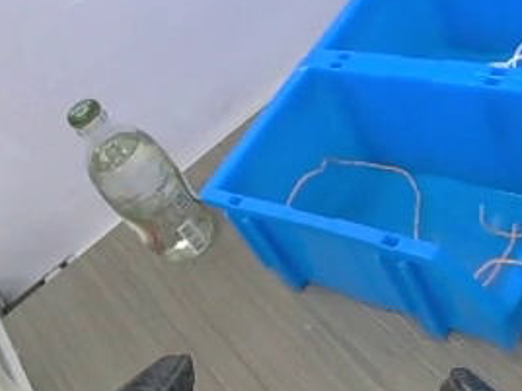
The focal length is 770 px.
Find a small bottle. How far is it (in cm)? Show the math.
Pixel: (150, 191)
Endpoints: (74, 104), (199, 253)
Size in the image = sqrt((199 - 74)^2 + (253 - 104)^2) = 194 px
True size ≈ 17.0 cm
Depth = focal length * true size / size in the image = 770 * 17.0 / 194 = 67.5 cm
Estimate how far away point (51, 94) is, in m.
0.739
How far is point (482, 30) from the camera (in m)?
0.682
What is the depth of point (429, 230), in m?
0.603
